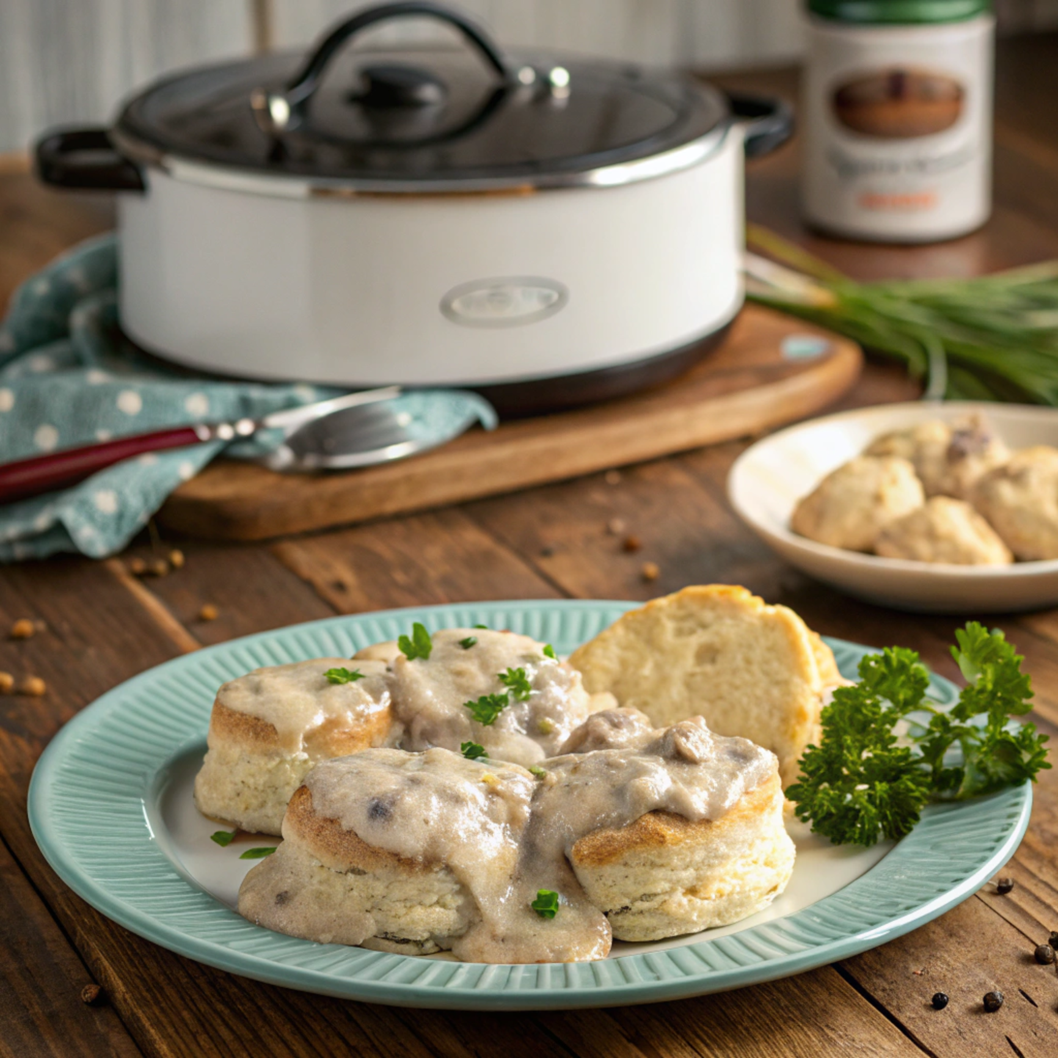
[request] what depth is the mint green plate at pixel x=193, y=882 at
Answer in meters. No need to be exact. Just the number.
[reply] 0.70
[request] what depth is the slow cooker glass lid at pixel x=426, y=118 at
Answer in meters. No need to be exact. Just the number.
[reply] 1.06
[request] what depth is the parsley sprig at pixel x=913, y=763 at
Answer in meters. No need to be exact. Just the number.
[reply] 0.72
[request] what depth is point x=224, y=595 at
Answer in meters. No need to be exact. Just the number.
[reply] 0.95
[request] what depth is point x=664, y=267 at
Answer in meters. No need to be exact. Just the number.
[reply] 1.05
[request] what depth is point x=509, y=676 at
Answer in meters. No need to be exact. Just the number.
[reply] 0.73
